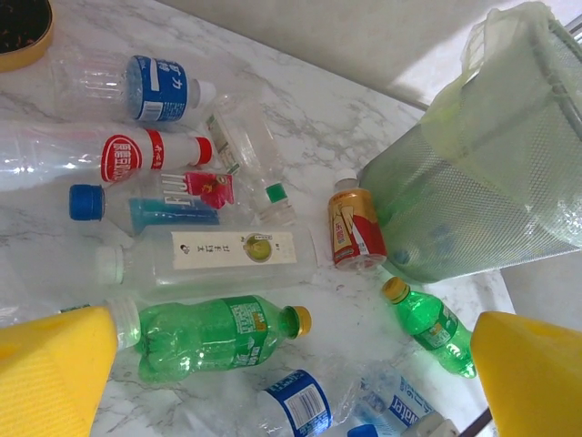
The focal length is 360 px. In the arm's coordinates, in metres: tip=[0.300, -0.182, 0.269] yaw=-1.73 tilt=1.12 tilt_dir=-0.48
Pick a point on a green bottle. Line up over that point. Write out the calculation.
Green bottle: at (221, 334)
Spot straight below the gripper: (118, 382)
Offset right in the picture ~ 0.061 m
Offset up in the picture ~ 0.036 m
Picture right, in the arm's axes = (cos(yaw), sin(yaw)) = (cos(-1.73), sin(-1.73)) = (-0.159, -0.987)
Picture up, in the arm's axes = (-sin(yaw), cos(yaw)) = (0.987, -0.159)
Move = offset right * picture right + offset up * picture up = 0.061 * (-0.159, -0.987) + 0.036 * (0.987, -0.159) = (0.026, -0.066) m
New position = tip + move = (0.300, -0.182) + (0.026, -0.066) = (0.326, -0.248) m
Distance to move = sqrt(0.026**2 + (-0.066)**2) = 0.071 m
Lined up to begin with (within 0.02 m)? 0.071 >= 0.02, so no
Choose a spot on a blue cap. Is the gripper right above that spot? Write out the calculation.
Blue cap: at (85, 198)
Spot straight below the gripper: (118, 382)
Offset right in the picture ~ -0.064 m
Offset up in the picture ~ 0.133 m
Picture right, in the arm's axes = (cos(yaw), sin(yaw)) = (cos(-1.73), sin(-1.73)) = (-0.159, -0.987)
Picture up, in the arm's axes = (-sin(yaw), cos(yaw)) = (0.987, -0.159)
Move = offset right * picture right + offset up * picture up = -0.064 * (-0.159, -0.987) + 0.133 * (0.987, -0.159) = (0.141, 0.042) m
New position = tip + move = (0.300, -0.182) + (0.141, 0.042) = (0.441, -0.140) m
Distance to move = sqrt(0.141**2 + 0.042**2) = 0.147 m
Lined up (within 0.02 m)? 0.147 >= 0.02, so no
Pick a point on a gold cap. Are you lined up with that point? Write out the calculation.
Gold cap: at (395, 289)
Spot straight below the gripper: (118, 382)
Offset right in the picture ~ 0.295 m
Offset up in the picture ~ 0.123 m
Picture right, in the arm's axes = (cos(yaw), sin(yaw)) = (cos(-1.73), sin(-1.73)) = (-0.159, -0.987)
Picture up, in the arm's axes = (-sin(yaw), cos(yaw)) = (0.987, -0.159)
Move = offset right * picture right + offset up * picture up = 0.295 * (-0.159, -0.987) + 0.123 * (0.987, -0.159) = (0.074, -0.311) m
New position = tip + move = (0.300, -0.182) + (0.074, -0.311) = (0.374, -0.493) m
Distance to move = sqrt(0.074**2 + (-0.311)**2) = 0.320 m
Lined up (within 0.02 m)? 0.320 >= 0.02, so no
